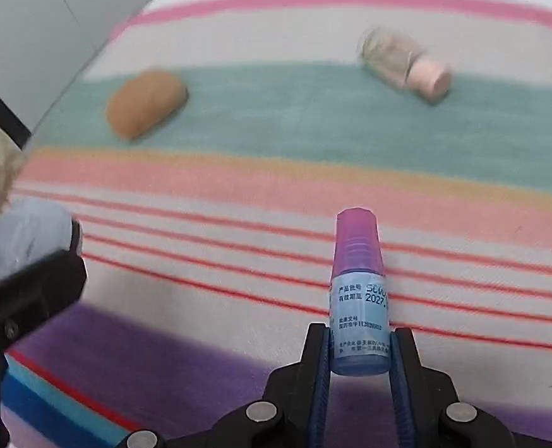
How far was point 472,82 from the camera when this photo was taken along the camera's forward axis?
209 mm

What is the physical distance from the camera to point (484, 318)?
146mm

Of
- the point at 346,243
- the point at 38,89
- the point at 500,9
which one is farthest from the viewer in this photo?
the point at 38,89

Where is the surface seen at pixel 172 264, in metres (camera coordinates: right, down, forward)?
(-0.057, 0.021, 0.205)

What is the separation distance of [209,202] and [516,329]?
0.557 ft

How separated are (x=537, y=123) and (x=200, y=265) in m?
0.20

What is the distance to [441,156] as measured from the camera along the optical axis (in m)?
0.19

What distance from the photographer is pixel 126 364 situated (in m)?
0.18

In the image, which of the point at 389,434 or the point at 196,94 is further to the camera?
the point at 196,94

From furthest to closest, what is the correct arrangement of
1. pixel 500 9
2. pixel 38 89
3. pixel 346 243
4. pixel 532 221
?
pixel 38 89 > pixel 500 9 > pixel 532 221 > pixel 346 243

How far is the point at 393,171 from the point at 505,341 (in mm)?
102

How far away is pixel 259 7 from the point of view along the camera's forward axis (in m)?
0.32

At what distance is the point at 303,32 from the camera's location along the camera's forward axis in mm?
277

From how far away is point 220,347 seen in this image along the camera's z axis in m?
0.17

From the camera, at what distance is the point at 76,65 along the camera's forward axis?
117.1 cm

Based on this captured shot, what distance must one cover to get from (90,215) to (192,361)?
0.428ft

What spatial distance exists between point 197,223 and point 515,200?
16.8 cm

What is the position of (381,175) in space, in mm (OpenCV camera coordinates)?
(54, -26, 195)

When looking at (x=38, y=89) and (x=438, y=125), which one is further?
(x=38, y=89)

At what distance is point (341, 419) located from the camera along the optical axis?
0.474 ft

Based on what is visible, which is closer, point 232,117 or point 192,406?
point 192,406

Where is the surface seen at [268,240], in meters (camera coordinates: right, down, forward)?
(-0.004, 0.008, 0.195)

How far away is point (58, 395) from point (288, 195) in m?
0.18
